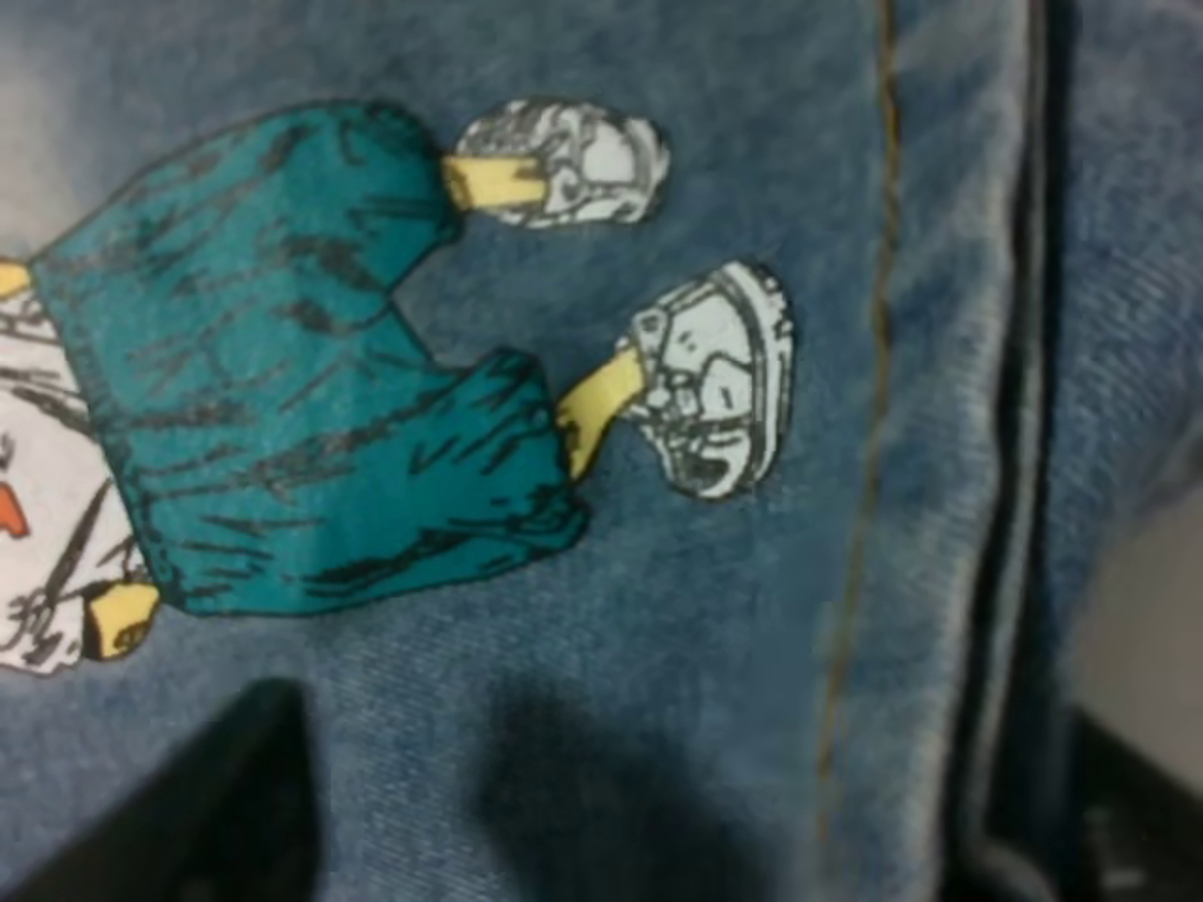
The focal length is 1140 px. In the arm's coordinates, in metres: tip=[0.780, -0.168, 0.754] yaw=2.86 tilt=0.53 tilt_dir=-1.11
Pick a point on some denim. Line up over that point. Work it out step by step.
Denim: pixel (786, 690)
Spot straight below the gripper: (635, 732)
Error right in the picture ~ 0.017 m
Error up in the picture ~ 0.007 m
Picture right, in the arm's axes = (cos(yaw), sin(yaw)) = (cos(2.86), sin(2.86)) = (-0.961, 0.278)
Picture up, in the arm's axes = (-sin(yaw), cos(yaw)) = (-0.278, -0.961)
Move = error right * picture right + error up * picture up = 0.017 * (-0.961, 0.278) + 0.007 * (-0.278, -0.961) = (-0.018, -0.002) m
Goal = tip + move = (0.780, -0.168) + (-0.018, -0.002) = (0.762, -0.170) m
Distance to move = sqrt((-0.018)**2 + (-0.002)**2) = 0.018 m
Lined up before the move (within 0.02 m)? 0.018 < 0.02, so yes
